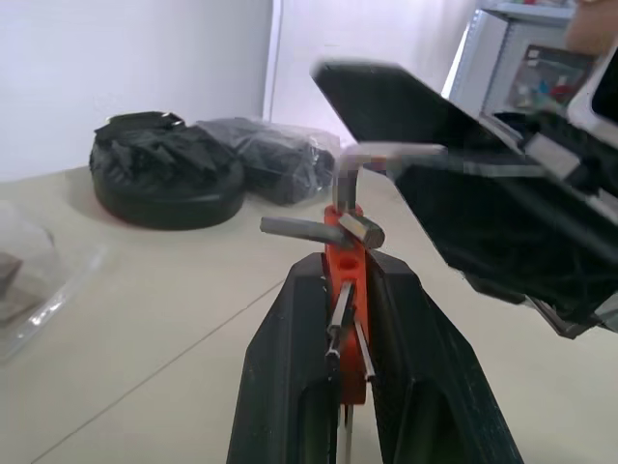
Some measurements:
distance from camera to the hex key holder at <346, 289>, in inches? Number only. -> 3.0
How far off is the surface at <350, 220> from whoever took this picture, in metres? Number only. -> 0.082
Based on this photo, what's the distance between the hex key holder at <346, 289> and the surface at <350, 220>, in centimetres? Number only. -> 1.5
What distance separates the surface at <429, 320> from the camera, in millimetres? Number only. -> 66
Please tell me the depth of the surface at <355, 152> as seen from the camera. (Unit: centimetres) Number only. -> 8.0
